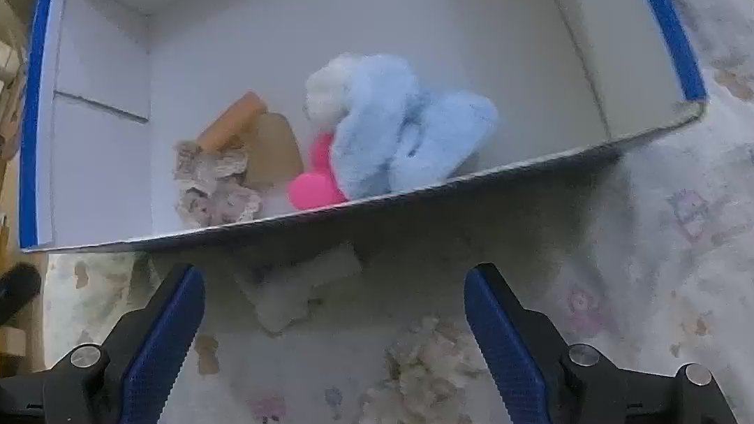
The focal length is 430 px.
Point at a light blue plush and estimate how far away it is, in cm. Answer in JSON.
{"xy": [404, 136], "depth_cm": 18.4}
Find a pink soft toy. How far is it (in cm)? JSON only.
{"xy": [311, 190], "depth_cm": 21.3}
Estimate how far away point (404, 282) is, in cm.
21.3
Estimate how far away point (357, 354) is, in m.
0.207
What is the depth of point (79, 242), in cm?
24.8
